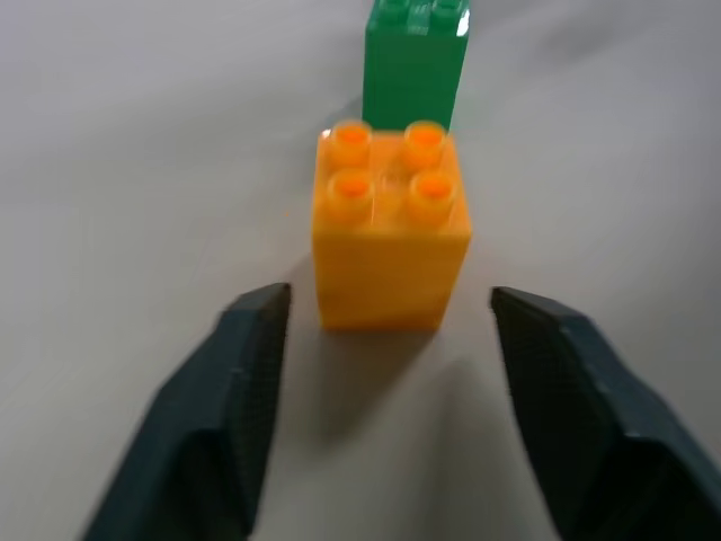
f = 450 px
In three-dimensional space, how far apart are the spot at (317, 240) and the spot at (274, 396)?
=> 1.3 inches.
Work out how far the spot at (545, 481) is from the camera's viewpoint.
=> 2.9 inches.
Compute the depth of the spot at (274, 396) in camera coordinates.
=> 3.7 inches.
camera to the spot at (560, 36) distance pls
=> 8.1 inches.
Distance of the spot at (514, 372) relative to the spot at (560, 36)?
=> 7.2 inches.
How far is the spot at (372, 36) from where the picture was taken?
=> 5.3 inches.
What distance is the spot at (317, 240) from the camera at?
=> 3.5 inches.
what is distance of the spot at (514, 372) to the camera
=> 3.7 inches.
